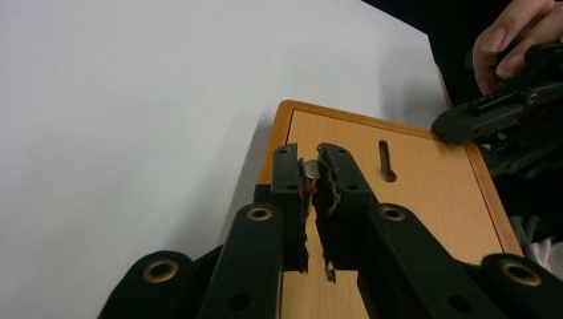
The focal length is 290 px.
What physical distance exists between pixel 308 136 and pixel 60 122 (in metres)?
0.121

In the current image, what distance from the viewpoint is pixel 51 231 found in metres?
0.108

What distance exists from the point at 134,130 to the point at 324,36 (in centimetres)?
21.5

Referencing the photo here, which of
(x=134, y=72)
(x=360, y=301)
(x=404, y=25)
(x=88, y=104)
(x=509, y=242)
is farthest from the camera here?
(x=404, y=25)

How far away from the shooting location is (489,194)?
14.5 centimetres

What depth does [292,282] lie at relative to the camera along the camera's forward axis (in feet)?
0.321

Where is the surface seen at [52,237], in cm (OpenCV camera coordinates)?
(-8.6, 2.9, 10.8)

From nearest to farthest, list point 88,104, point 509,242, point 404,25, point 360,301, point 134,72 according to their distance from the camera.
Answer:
point 360,301
point 509,242
point 88,104
point 134,72
point 404,25

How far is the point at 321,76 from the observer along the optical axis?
0.795ft

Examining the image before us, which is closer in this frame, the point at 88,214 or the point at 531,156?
the point at 88,214

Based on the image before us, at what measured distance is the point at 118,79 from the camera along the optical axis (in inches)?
6.45

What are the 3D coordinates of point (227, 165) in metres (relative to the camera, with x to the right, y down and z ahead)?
(-0.029, 0.003, 0.155)

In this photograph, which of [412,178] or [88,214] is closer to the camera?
[88,214]

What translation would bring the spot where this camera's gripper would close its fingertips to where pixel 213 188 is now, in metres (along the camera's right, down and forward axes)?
(-0.044, 0.007, 0.031)

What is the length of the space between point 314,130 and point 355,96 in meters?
0.101

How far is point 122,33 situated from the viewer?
0.187 meters

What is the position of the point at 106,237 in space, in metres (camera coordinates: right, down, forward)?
(-0.070, 0.031, 0.114)

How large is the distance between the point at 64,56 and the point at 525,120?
28.3cm

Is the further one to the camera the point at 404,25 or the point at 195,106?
the point at 404,25

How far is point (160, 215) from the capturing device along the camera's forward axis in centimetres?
12.7

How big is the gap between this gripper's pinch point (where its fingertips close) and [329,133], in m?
0.054

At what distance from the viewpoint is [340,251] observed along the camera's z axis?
69 mm

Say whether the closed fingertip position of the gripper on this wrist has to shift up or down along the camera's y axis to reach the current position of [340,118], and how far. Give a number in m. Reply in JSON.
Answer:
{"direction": "up", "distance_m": 0.031}

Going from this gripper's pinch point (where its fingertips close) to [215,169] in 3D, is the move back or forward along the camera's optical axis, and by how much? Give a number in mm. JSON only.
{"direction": "forward", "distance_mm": 37}

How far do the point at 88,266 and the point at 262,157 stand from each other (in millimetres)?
95

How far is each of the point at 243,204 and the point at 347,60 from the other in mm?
194

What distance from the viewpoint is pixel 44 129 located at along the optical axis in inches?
5.16
